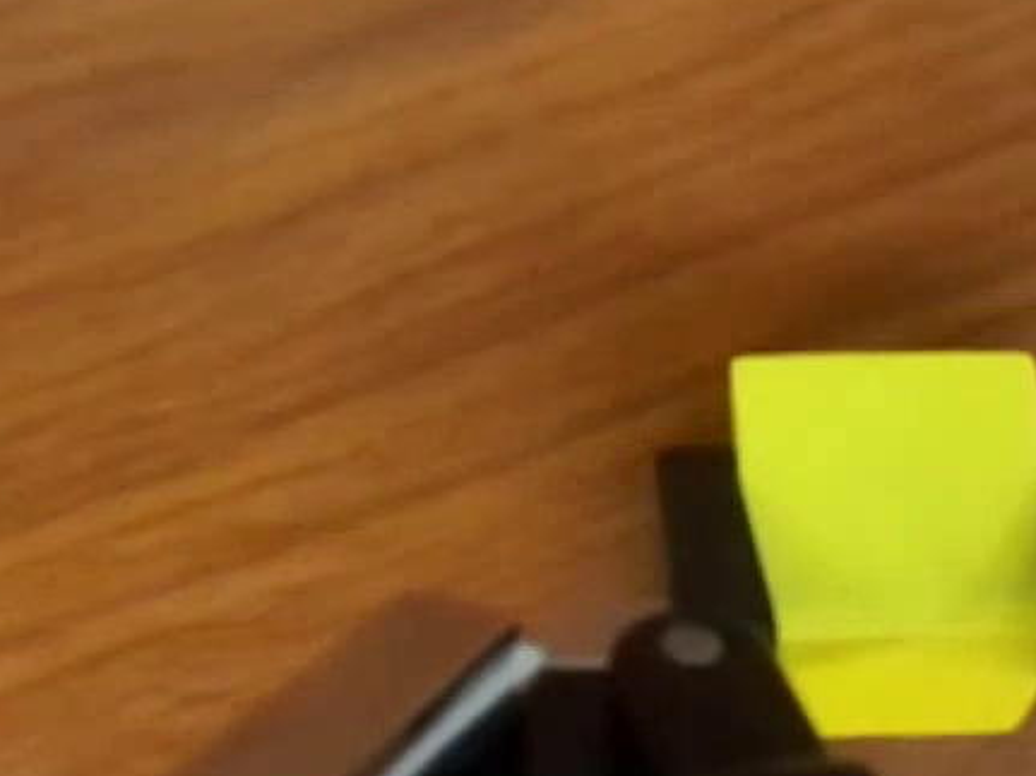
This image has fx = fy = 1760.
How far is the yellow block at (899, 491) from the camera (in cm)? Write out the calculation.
True span: about 3.6 cm
Endpoints: (882, 350), (930, 739)
Span in the image = sqrt((930 - 882)^2 + (739 - 350)^2) = 392 px
Distance from the camera = focal length * true span / span in the image = 1760 * 3.6 / 392 = 16.2 cm
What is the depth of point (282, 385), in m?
0.178
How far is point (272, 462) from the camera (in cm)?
18.0
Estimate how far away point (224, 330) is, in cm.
17.6
